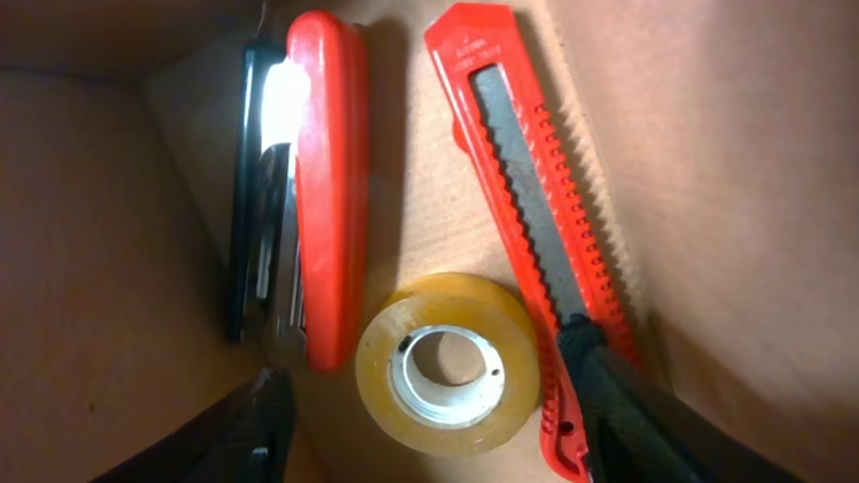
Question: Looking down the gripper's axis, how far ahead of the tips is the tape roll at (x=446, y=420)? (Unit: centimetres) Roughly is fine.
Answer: Roughly 3cm.

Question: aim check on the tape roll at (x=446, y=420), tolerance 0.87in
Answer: No.

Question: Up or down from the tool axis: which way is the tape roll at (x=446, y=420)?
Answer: Down.

